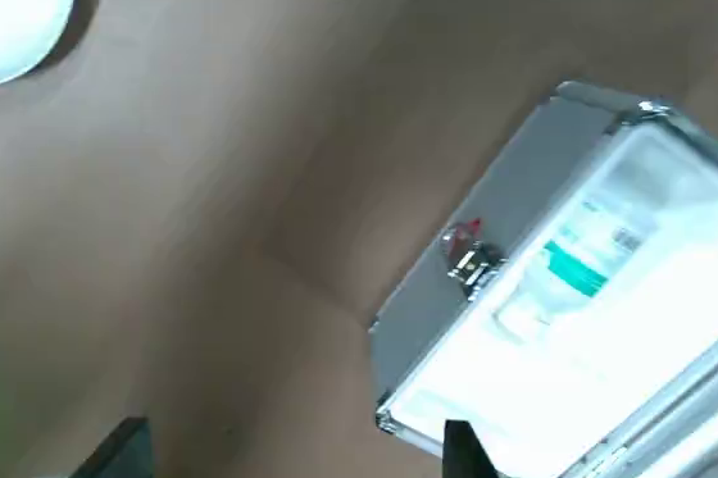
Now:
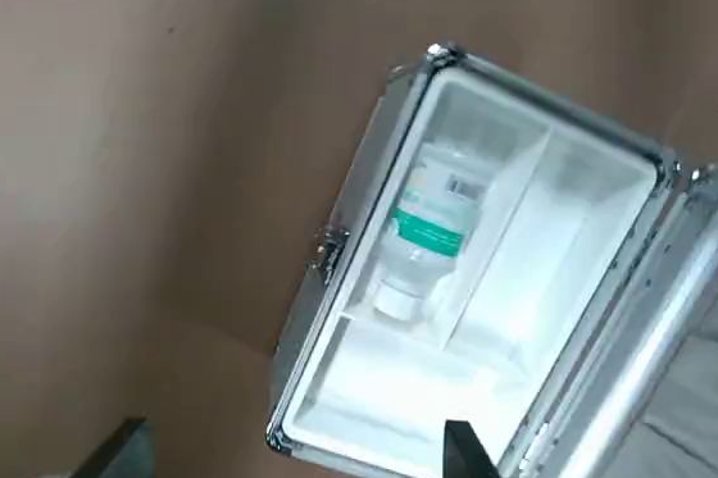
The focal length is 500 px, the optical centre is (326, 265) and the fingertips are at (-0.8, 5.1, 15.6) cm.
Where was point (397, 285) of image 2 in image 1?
[528, 309]
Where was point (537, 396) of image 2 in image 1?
[622, 424]
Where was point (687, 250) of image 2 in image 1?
out of view
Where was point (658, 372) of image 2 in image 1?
out of view
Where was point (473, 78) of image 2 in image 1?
[669, 134]
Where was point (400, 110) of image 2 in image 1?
[588, 153]
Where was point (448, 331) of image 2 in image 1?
[564, 356]
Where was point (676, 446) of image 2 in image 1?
out of view
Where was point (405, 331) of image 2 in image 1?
[526, 350]
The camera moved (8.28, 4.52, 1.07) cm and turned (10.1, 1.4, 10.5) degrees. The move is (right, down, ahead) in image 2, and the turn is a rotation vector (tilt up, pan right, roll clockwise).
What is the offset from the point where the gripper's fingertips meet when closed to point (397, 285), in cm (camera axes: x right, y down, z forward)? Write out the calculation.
Same point in image 1: (528, 309)
Lens distortion: small
With the camera's turn undone = (528, 309) rotated by (-10.1, -1.4, -10.5) degrees = (532, 361)
Disparity in x = 532 - 397 = 135 px
Pixels from centre = 532 - 326 = 206 px
Depth = (focal length * move right - pixels from centre * move ahead) / disparity = (500 * 8.28 - 206 * 1.07) / 135 = (4140 - 220.42) / 135 = 3919.58 / 135 = 29.0 cm
Right of the camera = (x - centre x) * depth / focal length = (397 - 326) * 29.0 / 500 = 4.1 cm
Down from the camera = (y - centre y) * depth / focal length = (285 - 265) * 29.0 / 500 = 1.2 cm
Offset = (right, down, depth) - fingertips = (4.1, 1.2, 29.0) - (-0.8, 5.1, 15.6) = (4.9, -3.9, 13.4) cm
Between the fingers? no
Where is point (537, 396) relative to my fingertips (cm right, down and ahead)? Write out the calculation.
Same point in image 1: (622, 424)
Lens distortion: small
With the camera's turn undone = (622, 424) rotated by (-10.1, -1.4, -10.5) degrees = (658, 463)
Disparity in x = 658 - 537 = 121 px
Pixels from centre = 658 - 326 = 332 px
Depth = (focal length * move right - pixels from centre * move ahead) / disparity = (500 * 8.28 - 332 * 1.07) / 121 = (4140 - 355.24) / 121 = 3784.76 / 121 = 31.3 cm
Right of the camera = (x - centre x) * depth / focal length = (537 - 326) * 31.3 / 500 = 13.2 cm
Down from the camera = (y - centre y) * depth / focal length = (396 - 265) * 31.3 / 500 = 8.2 cm
Offset = (right, down, depth) - fingertips = (13.2, 8.2, 31.3) - (-0.8, 5.1, 15.6) = (14.0, 3.1, 15.7) cm
Between the fingers? no
